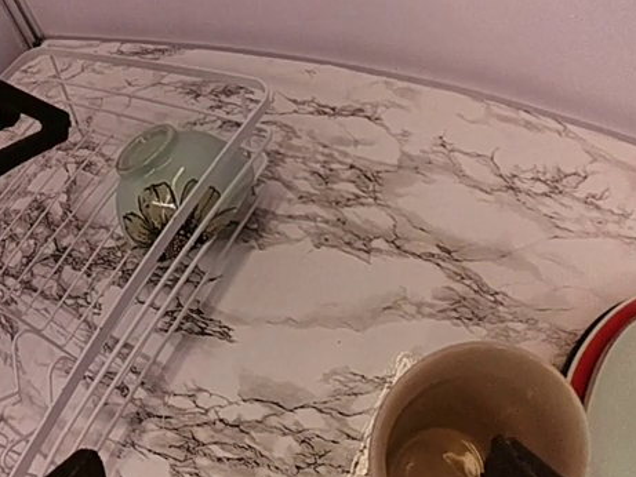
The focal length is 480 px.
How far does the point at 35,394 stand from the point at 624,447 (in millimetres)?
442

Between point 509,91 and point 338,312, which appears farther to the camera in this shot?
point 509,91

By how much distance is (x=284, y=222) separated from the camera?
0.399 m

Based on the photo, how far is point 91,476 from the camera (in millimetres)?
85

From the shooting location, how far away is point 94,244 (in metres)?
0.407

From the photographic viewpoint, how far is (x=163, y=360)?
0.340 meters

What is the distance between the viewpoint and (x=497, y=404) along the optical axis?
0.225 m

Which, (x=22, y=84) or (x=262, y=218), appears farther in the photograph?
(x=22, y=84)

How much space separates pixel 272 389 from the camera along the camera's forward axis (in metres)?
0.323

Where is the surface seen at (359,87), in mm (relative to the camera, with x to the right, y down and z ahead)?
(45, -159, 486)

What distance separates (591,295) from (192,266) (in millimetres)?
317

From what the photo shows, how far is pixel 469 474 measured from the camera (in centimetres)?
27.0

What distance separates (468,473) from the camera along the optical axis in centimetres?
27.0

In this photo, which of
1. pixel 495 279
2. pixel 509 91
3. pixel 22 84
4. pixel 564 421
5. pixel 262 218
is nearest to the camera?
pixel 564 421

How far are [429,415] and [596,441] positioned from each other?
4.44 inches

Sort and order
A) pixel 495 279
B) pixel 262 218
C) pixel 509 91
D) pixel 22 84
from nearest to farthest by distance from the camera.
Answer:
pixel 495 279, pixel 262 218, pixel 509 91, pixel 22 84

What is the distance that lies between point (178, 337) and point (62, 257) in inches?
6.05

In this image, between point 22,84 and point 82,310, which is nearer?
point 82,310

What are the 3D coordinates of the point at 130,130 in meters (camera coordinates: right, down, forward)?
(-0.206, -0.120, 0.488)

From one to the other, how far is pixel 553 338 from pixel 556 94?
26.6 centimetres

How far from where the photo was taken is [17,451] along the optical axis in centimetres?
30.3

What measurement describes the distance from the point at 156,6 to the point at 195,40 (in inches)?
2.85

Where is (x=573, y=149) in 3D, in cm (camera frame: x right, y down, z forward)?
(25.1, -8.6, 41.6)
